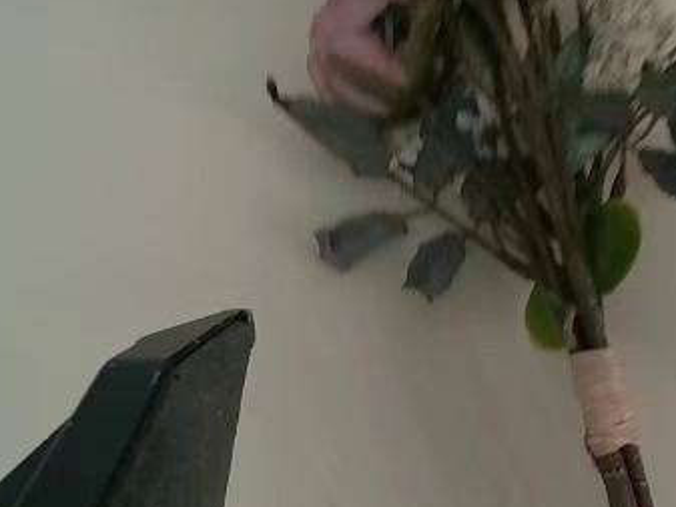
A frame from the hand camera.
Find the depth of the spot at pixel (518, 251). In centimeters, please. 25 cm
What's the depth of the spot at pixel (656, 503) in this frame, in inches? 8 in
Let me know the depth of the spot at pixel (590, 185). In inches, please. 9 in
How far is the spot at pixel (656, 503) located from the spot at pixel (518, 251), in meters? 0.09 m
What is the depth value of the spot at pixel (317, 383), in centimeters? 24 cm
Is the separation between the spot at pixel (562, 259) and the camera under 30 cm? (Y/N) Y
